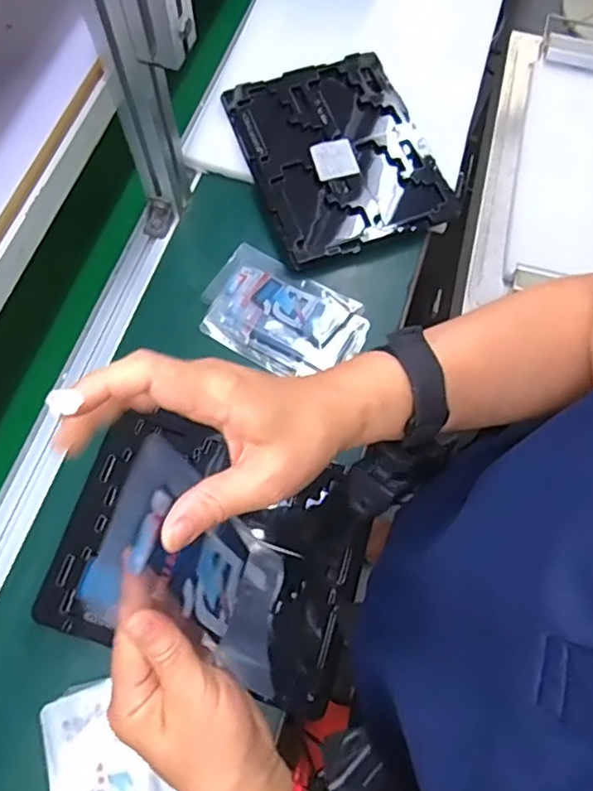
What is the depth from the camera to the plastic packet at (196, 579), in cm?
36.7
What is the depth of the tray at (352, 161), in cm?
77.9
